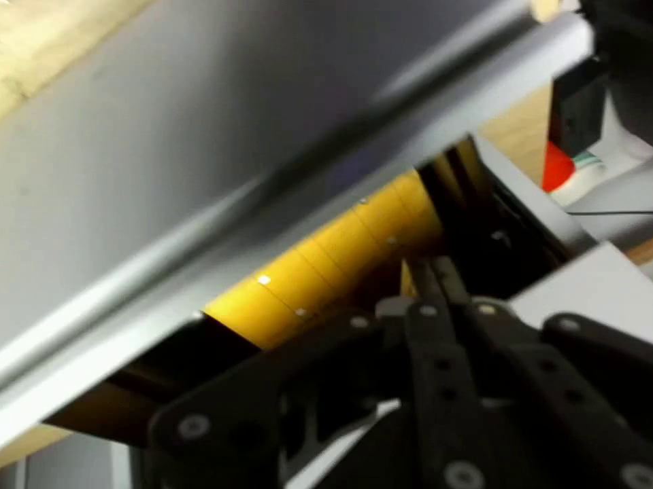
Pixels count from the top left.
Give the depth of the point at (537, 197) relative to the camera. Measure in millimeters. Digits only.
343
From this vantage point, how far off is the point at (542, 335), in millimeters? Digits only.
121
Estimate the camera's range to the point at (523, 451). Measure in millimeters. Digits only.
85
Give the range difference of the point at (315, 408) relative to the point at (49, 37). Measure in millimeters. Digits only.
-315
